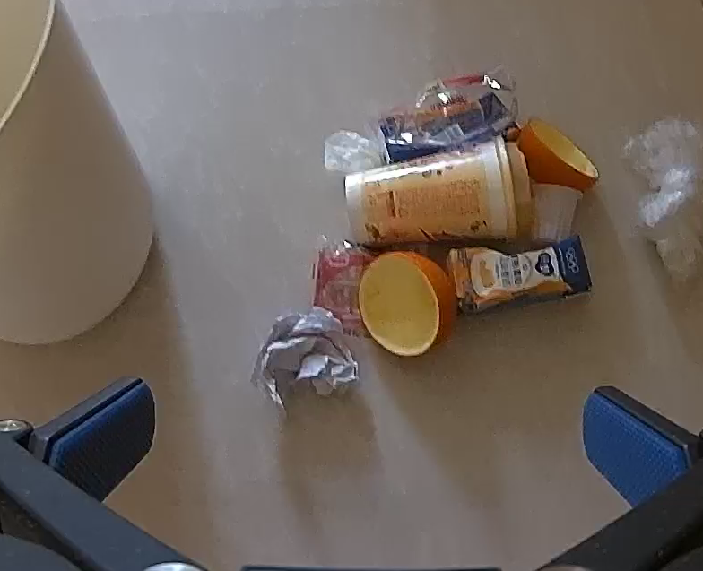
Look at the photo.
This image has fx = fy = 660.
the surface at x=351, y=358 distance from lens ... 0.498 metres.
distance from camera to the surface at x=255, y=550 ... 0.467 metres.
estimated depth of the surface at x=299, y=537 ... 0.470 metres.
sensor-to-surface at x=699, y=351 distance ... 0.498 metres.
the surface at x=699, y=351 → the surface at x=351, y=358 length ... 0.287 metres.
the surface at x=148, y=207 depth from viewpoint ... 0.526 metres.
